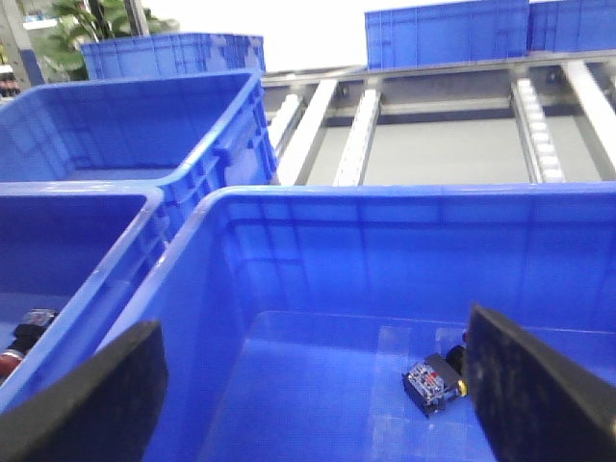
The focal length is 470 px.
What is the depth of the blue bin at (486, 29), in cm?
124.8
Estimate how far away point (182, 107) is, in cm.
78.0
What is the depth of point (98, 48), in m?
1.592
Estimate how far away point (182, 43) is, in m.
1.488
